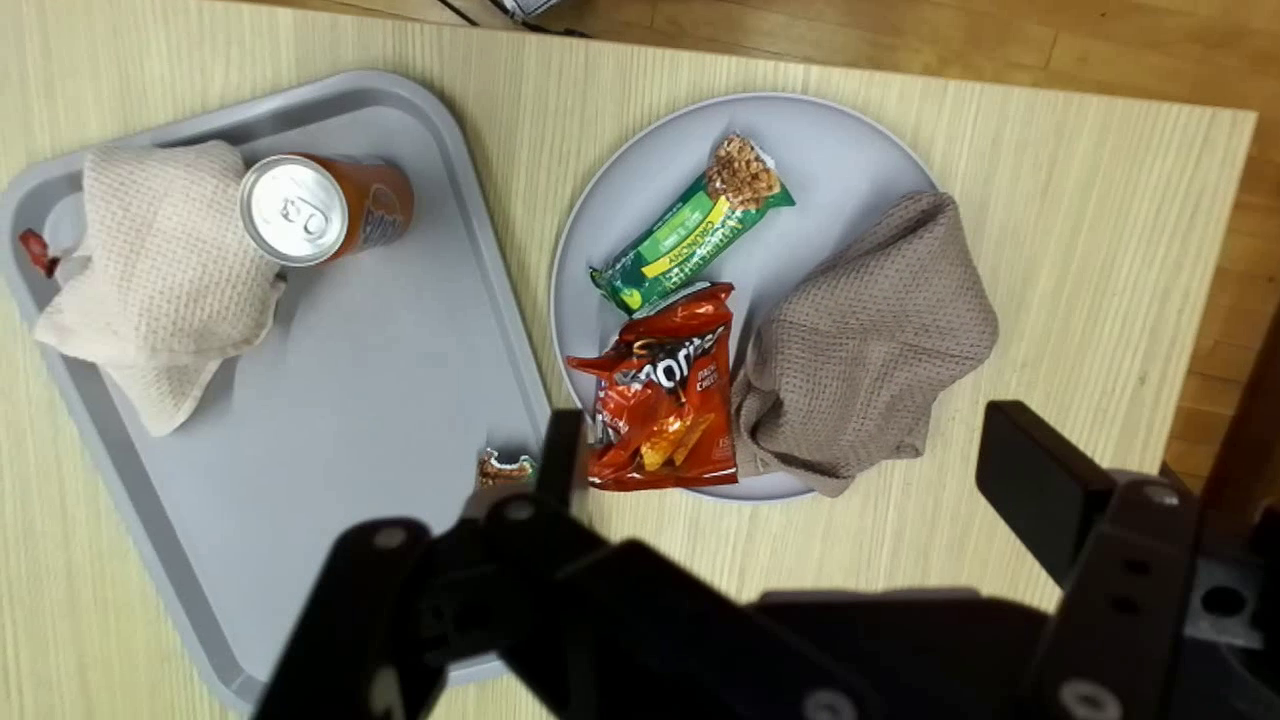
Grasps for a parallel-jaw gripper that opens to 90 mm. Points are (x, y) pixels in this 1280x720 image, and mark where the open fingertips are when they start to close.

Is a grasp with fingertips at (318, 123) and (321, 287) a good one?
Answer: Yes

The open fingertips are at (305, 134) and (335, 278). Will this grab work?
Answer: Yes

